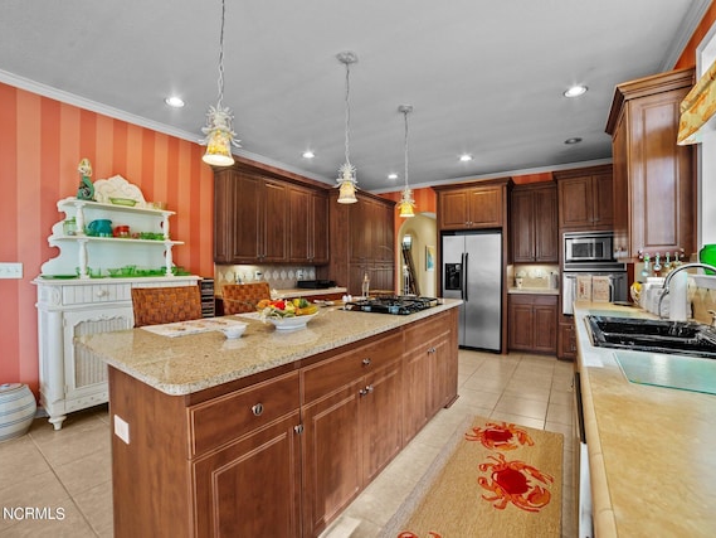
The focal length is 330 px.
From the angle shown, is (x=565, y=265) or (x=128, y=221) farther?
(x=565, y=265)

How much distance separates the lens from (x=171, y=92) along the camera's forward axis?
2.97 metres

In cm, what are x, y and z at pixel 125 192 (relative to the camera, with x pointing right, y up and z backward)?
(-231, 76, -329)

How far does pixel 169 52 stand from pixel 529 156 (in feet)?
14.8

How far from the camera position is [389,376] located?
207 cm

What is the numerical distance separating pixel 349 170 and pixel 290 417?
6.87 feet

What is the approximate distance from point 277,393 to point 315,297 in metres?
3.72

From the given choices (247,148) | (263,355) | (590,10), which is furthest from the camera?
(247,148)

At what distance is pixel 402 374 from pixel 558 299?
141 inches

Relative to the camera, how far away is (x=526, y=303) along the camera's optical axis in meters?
4.95

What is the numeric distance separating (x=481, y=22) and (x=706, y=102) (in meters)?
1.32

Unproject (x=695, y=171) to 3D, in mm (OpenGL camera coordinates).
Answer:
(2088, 600, -2091)

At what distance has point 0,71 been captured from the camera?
2.62 meters

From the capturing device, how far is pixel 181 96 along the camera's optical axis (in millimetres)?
3035

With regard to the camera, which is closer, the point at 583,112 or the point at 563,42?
the point at 563,42

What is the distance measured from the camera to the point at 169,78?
276cm

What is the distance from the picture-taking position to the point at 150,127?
357 centimetres

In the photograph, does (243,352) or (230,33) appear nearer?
(243,352)

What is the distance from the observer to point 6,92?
269cm

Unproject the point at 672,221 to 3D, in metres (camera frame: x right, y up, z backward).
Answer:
(2.05, 0.31, -2.20)

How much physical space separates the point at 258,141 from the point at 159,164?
1173 mm

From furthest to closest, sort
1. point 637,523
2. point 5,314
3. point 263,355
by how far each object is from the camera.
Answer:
1. point 5,314
2. point 263,355
3. point 637,523

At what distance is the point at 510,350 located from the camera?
5042 millimetres
